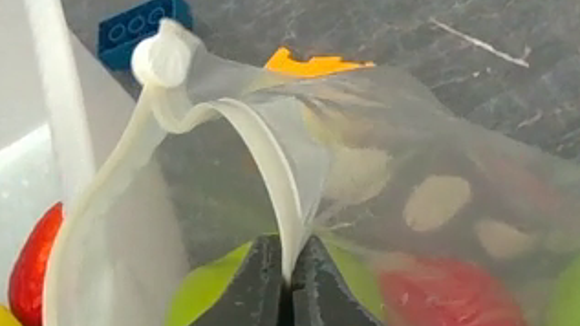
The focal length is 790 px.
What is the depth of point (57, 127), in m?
0.331
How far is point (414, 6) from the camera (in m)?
0.471
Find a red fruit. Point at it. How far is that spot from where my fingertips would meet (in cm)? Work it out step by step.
Where the fingertips would meet: pixel (287, 251), depth: about 15.0 cm
Red fruit: pixel (22, 277), depth: about 44.0 cm
Forward = object depth - fingertip depth = 44.0 - 15.0 = 29.0 cm
Right of the fingertips: about -15.1 cm
Down from the fingertips: about 4.7 cm
Total distance = sqrt(forward^2 + right^2 + down^2) = sqrt(29.0^2 + (-15.1)^2 + 4.7^2) = 33.0 cm
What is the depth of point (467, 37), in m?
0.445
